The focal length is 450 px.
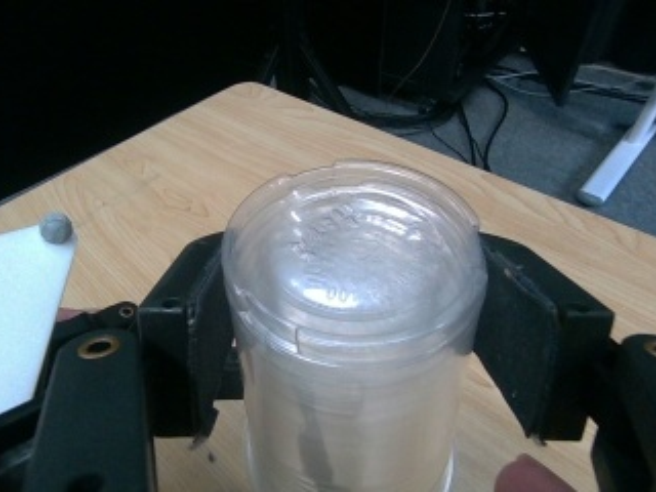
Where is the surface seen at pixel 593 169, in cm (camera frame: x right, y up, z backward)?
(81.2, 23.6, -139.9)

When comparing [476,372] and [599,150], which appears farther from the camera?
[599,150]

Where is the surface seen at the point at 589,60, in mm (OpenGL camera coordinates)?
(1045, 745, -1825)

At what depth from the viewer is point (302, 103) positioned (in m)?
0.501

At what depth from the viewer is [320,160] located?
425mm

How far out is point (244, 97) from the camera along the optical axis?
514 mm

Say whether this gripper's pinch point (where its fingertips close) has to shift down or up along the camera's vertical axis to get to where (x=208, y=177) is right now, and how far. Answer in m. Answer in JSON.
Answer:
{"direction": "up", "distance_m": 0.070}

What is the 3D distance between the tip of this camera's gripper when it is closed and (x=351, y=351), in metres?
0.042

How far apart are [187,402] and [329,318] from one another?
0.087 feet

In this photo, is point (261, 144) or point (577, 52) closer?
point (261, 144)

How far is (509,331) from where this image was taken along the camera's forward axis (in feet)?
0.268

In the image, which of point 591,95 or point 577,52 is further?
point 591,95

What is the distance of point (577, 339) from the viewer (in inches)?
2.74

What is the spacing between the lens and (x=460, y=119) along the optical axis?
1.614m

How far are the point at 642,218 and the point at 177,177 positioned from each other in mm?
1284

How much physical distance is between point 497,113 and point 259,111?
1.373m

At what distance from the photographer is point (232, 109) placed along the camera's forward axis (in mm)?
497

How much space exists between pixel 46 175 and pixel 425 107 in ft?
4.203

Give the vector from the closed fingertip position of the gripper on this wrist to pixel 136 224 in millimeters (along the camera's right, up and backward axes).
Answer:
(-164, 25, -254)

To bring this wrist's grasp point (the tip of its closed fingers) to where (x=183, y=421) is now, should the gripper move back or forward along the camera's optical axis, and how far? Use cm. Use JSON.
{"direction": "back", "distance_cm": 4.1}

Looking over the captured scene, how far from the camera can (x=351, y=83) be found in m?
1.455

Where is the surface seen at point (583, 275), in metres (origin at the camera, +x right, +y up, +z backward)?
(0.179, -0.021, -0.321)

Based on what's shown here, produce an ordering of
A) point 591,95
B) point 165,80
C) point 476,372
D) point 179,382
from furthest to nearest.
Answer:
point 591,95, point 165,80, point 476,372, point 179,382

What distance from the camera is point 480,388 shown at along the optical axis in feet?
0.862

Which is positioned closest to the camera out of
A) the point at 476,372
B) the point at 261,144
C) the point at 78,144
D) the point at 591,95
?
the point at 476,372

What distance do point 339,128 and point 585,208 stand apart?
1.080 m

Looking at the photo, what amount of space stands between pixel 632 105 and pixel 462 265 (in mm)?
1960
